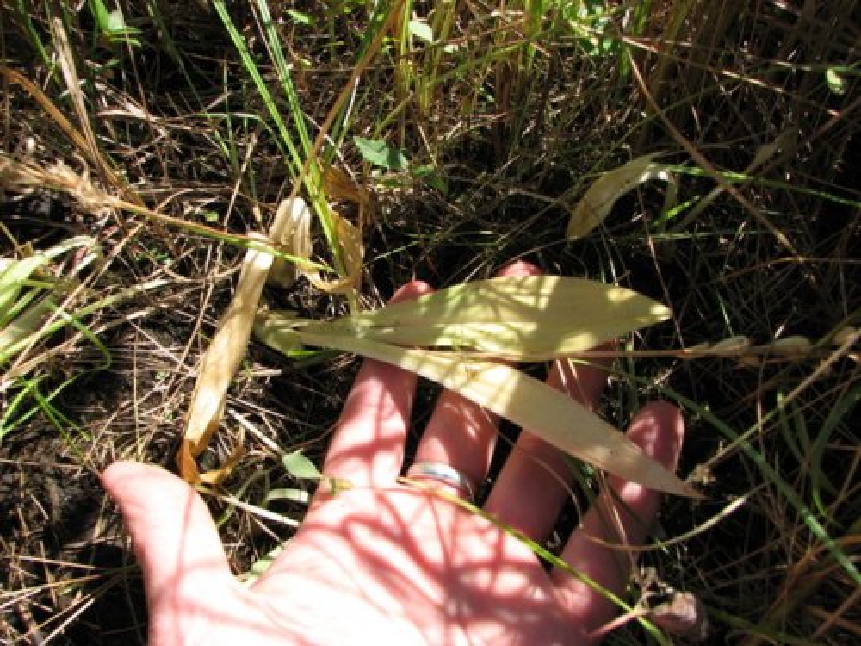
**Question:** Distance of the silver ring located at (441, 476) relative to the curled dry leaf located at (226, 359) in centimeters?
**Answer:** Roughly 8.2 cm

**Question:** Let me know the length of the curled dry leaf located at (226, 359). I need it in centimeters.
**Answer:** Roughly 9.8 cm

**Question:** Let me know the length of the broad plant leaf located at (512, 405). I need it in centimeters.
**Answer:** Roughly 14.8 cm

